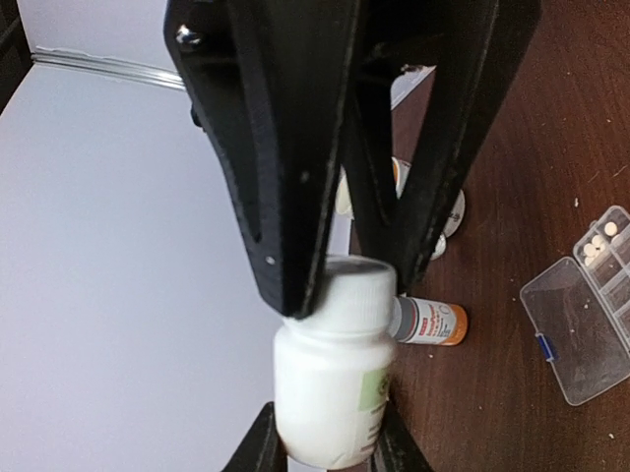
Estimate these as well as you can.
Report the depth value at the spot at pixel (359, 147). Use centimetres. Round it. The z-distance from the camera to the spot at pixel (359, 147) is 8 centimetres.
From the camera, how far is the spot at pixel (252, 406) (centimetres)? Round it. In camera coordinates, the spot at pixel (252, 406) has a depth of 62 centimetres.
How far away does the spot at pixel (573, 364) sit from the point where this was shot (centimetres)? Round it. The picture puts the spot at pixel (573, 364) at a depth of 23 centimetres.
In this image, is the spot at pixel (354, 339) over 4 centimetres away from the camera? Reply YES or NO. YES
